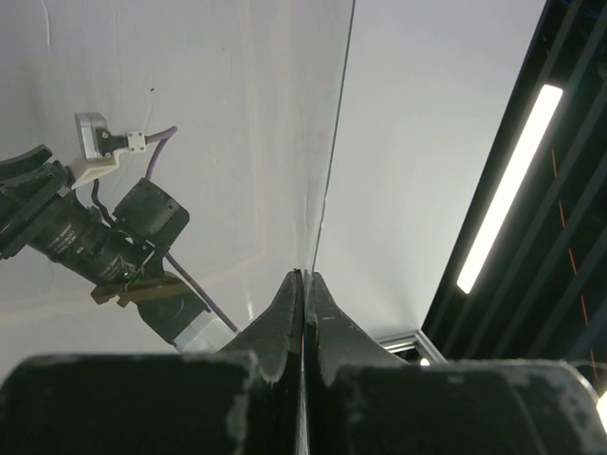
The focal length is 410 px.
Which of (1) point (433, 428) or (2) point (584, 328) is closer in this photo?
(1) point (433, 428)

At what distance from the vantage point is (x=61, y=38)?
18.99 inches

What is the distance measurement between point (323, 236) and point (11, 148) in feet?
1.644

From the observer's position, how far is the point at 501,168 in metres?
2.078

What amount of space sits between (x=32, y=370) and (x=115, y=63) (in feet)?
1.871

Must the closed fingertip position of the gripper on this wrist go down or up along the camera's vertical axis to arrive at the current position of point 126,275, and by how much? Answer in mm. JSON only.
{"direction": "down", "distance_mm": 33}

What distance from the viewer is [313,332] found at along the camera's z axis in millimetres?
91

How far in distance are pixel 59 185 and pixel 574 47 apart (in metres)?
2.138

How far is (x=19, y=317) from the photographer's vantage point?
649mm

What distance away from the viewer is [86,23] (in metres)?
0.484

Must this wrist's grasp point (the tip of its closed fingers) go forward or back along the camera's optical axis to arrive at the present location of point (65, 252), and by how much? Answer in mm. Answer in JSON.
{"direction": "forward", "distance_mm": 263}

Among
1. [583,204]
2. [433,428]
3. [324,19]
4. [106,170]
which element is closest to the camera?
[433,428]

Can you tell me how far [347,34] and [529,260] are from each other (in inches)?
71.44

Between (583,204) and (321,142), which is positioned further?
(583,204)

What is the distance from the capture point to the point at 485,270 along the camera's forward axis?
88.09 inches

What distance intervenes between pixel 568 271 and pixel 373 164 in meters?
1.611

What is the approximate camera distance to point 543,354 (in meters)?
1.971

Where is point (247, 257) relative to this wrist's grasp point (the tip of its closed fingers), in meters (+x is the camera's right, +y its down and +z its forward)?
(-0.101, 0.035, 0.591)

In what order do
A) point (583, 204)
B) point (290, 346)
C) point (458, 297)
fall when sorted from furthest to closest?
point (458, 297) > point (583, 204) > point (290, 346)

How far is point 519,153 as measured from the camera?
1.987 meters

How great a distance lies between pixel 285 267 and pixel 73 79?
0.453 meters

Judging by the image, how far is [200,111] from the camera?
22.96 inches

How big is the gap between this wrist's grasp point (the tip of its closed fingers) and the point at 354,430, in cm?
11.9

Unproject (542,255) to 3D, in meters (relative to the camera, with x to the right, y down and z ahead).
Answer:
(1.174, 0.137, 1.980)

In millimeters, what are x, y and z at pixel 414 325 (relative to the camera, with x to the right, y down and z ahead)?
(288, 254, 1053)

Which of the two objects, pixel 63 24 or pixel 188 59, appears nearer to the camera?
pixel 63 24

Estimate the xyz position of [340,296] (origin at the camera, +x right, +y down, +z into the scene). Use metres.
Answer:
(0.080, 0.150, 0.893)
